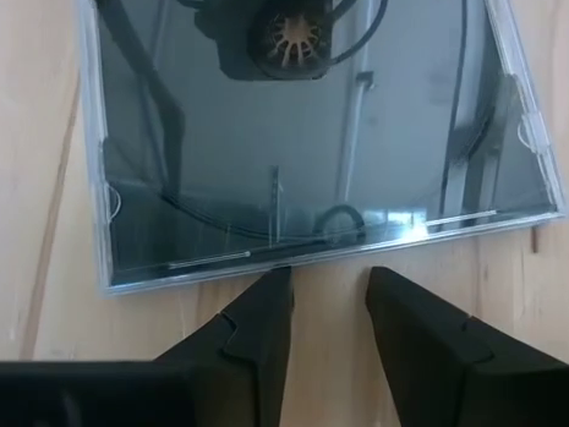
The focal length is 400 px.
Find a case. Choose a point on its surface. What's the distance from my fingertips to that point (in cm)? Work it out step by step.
Where the fingertips would meet: at (332, 278), depth ≈ 10.9 cm
Case: at (258, 174), depth ≈ 10.2 cm
Forward = object depth - fingertip depth = 10.2 - 10.9 = -0.7 cm
Right of the fingertips ≈ -1.9 cm
Down from the fingertips ≈ -2.8 cm
Straight-line distance = √(forward² + right² + down²) = √((-0.7)² + (-1.9)² + (-2.8)²) = 3.5 cm
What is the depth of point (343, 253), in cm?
9.8
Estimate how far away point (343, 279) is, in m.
0.097
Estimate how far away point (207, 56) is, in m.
0.107
